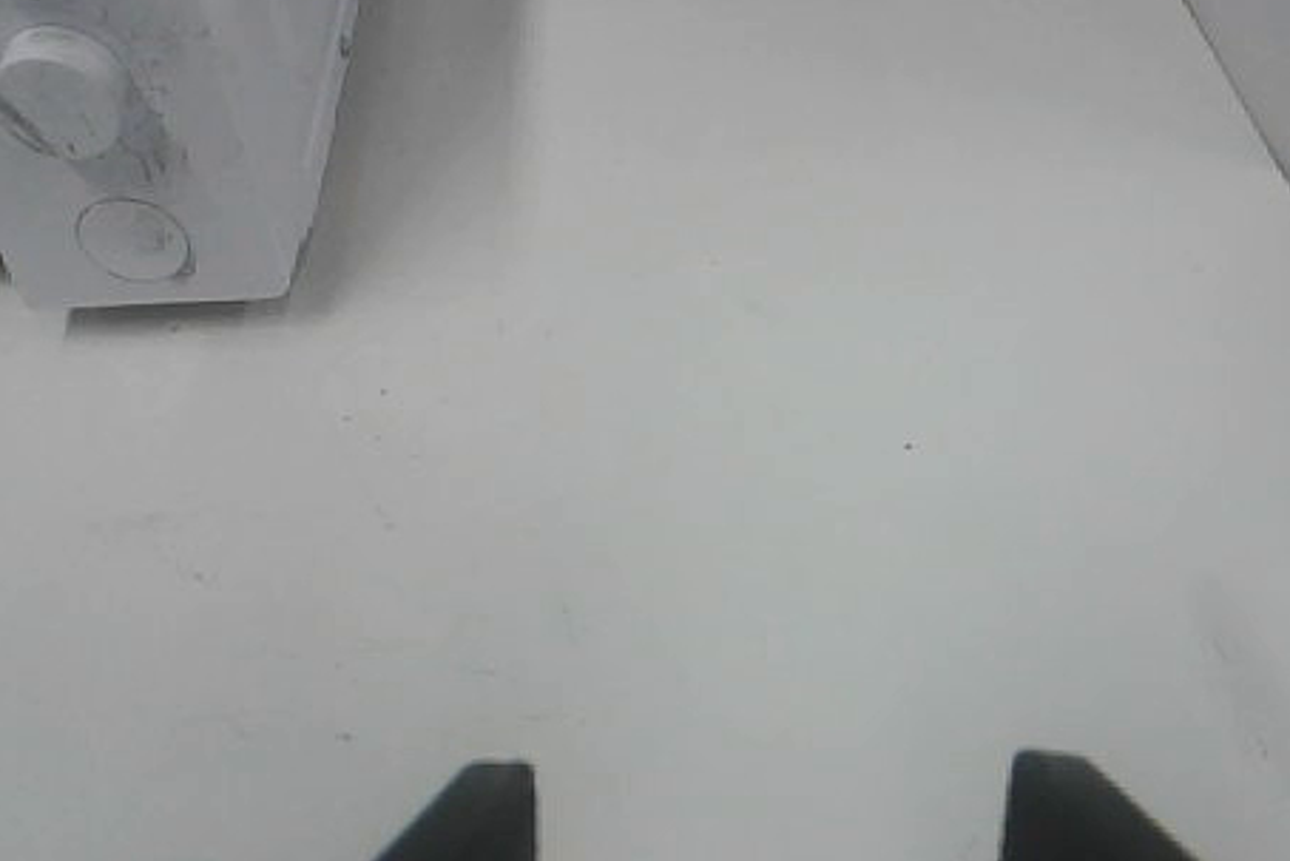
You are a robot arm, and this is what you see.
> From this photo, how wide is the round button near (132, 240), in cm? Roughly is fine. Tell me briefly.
The round button near (132, 240) is roughly 4 centimetres across.
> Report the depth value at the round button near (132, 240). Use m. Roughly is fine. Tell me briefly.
The camera is separated from the round button near (132, 240) by 0.49 metres.
